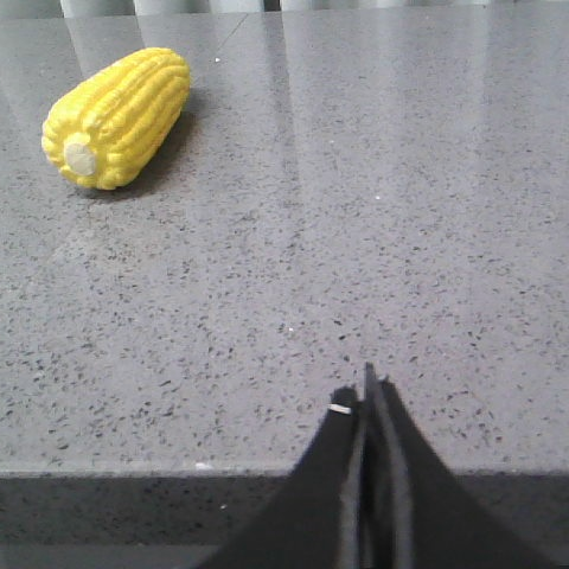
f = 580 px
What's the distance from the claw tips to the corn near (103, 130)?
About 9.2 inches from the corn near (103, 130).
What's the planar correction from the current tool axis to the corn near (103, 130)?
It's 5.0 inches left and 1.3 inches up in the gripper's frame.
